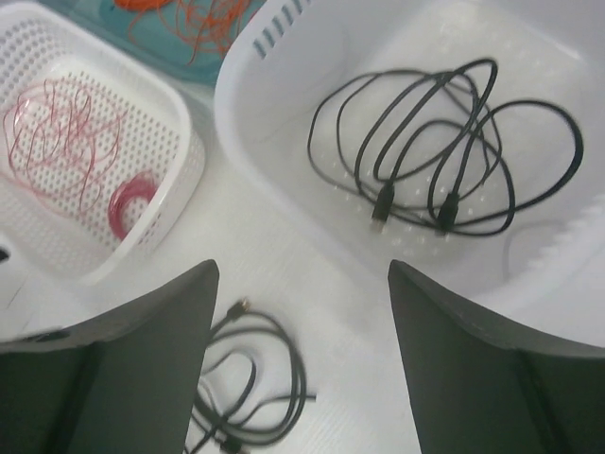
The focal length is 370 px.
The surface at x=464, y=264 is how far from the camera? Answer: 370 mm
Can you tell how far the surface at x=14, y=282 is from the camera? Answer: 488 mm
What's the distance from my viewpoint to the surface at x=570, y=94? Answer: 366 mm
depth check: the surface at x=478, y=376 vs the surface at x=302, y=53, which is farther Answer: The surface at x=302, y=53
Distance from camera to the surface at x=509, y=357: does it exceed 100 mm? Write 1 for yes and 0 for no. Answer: 0
